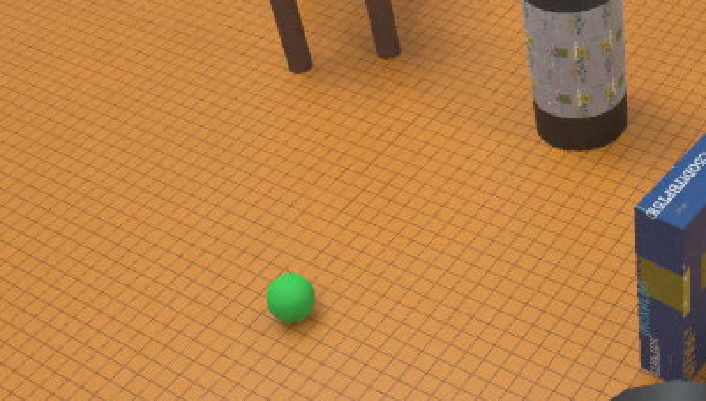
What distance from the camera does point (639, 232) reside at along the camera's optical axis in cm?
75.3

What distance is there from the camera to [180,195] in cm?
110.6

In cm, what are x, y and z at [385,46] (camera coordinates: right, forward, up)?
(3.4, 119.2, 16.0)

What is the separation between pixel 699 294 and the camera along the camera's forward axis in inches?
30.77

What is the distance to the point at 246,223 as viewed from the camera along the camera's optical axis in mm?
1059

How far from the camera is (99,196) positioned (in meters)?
1.13

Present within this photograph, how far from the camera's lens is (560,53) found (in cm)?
97.1

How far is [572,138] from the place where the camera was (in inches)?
40.70

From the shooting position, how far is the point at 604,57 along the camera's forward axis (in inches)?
38.39

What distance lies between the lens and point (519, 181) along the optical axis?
1.03m
